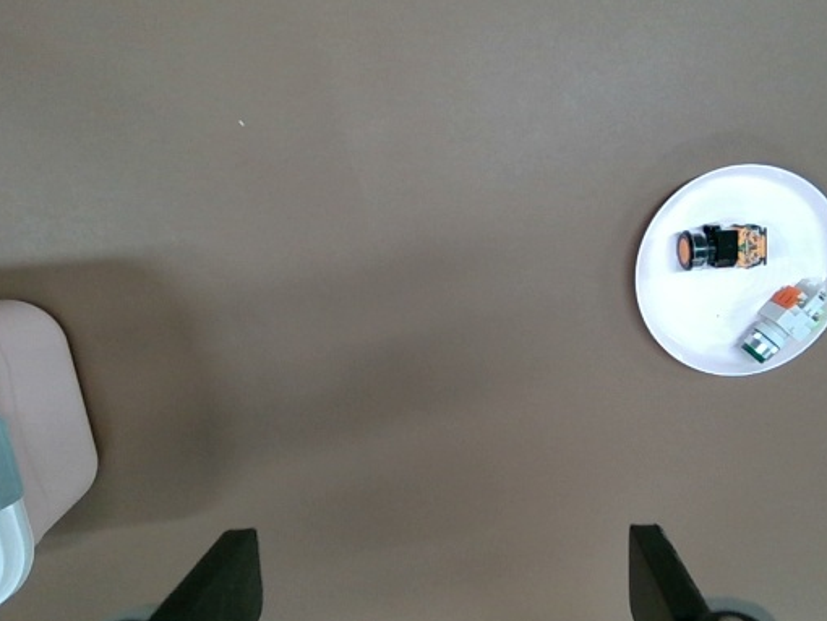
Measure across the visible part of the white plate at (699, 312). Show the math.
Real span ≈ 18.3 cm
Opposite edges: (741, 166), (741, 375)
Span in pixels = 375 - 166 = 209 px
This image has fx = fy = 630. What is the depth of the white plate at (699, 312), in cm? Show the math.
Distance from the camera = focal length * real span / span in pixels = 630 * 18.3 / 209 = 55.2 cm
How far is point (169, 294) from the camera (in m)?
0.560
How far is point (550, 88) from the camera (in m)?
0.523
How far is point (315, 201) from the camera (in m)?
0.543
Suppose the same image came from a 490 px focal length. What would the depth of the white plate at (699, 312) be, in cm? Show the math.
Distance from the camera = focal length * real span / span in pixels = 490 * 18.3 / 209 = 42.9 cm
